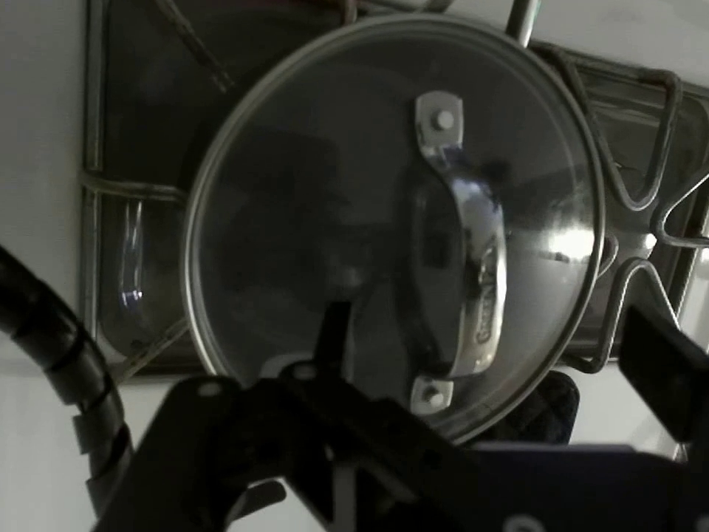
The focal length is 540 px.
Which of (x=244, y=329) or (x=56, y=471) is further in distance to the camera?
(x=56, y=471)

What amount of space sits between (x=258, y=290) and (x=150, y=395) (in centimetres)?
16.5

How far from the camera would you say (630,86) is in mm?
369

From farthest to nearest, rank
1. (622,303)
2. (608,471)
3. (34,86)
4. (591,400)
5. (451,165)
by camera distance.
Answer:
(591,400) → (622,303) → (34,86) → (451,165) → (608,471)

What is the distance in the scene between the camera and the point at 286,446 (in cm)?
11.5

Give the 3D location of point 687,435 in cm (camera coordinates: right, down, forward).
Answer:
(8.1, 4.1, 12.7)

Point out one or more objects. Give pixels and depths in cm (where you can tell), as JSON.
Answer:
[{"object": "lid handle", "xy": [484, 258], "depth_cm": 16.7}, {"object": "glass lid", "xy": [354, 213]}]

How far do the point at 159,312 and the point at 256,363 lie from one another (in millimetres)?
134

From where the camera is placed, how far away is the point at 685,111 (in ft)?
1.28

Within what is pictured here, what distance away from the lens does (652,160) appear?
1.144 ft

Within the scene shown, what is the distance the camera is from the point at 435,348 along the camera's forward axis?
7.71 inches

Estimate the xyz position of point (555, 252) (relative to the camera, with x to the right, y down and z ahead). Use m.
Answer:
(0.085, -0.006, 0.223)

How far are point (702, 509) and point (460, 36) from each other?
157mm

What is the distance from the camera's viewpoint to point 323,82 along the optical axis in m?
0.17

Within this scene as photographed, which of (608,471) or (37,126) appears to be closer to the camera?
(608,471)

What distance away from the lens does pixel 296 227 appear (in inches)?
7.17

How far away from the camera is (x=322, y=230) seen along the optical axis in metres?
0.18
